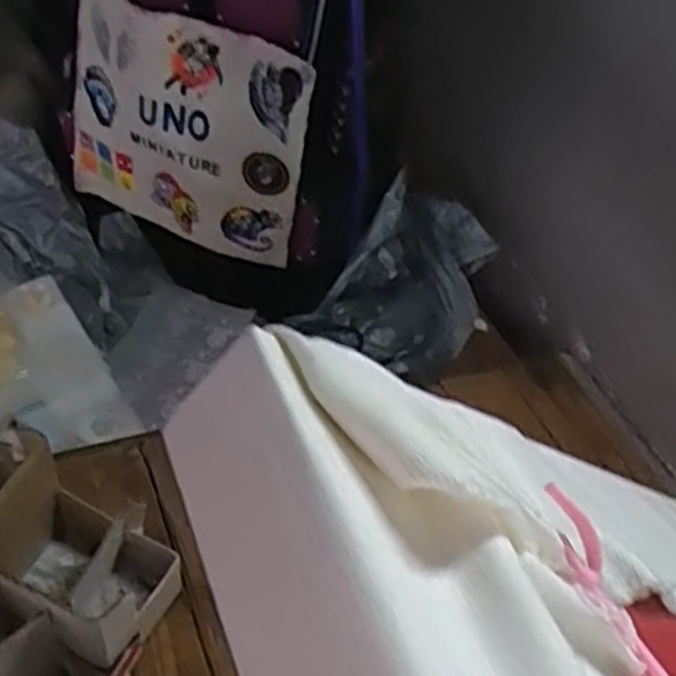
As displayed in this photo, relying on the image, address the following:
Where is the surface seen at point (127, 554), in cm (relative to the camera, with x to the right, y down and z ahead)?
(-17.6, 18.1, 68.7)

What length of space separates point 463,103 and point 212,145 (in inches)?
14.43

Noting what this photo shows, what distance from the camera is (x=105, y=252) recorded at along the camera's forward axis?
1072 mm

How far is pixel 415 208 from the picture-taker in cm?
107.1

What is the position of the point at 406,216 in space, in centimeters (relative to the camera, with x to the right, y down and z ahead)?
(8.3, -14.9, 105.6)

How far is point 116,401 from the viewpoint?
955 millimetres

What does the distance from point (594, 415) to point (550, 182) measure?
0.366 metres

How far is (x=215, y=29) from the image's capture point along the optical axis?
83.4 centimetres

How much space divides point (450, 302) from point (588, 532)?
2.702ft

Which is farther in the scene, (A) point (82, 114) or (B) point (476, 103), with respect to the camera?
(B) point (476, 103)

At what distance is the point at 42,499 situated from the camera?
0.673m

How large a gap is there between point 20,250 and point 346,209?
0.432 m

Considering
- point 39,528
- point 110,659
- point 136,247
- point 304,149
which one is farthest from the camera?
point 136,247

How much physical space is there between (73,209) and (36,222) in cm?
5.2

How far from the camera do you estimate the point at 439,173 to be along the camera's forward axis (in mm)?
1149

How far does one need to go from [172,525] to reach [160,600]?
111 mm

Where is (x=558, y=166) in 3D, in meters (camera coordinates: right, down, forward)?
(0.296, -0.230, 1.175)

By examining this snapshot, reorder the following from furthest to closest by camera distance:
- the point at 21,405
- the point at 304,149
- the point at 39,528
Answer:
the point at 21,405, the point at 304,149, the point at 39,528

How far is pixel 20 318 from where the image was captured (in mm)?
1025

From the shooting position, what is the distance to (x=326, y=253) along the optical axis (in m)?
0.979

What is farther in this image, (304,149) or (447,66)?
(447,66)

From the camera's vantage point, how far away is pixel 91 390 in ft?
3.156

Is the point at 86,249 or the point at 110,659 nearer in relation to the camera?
the point at 110,659
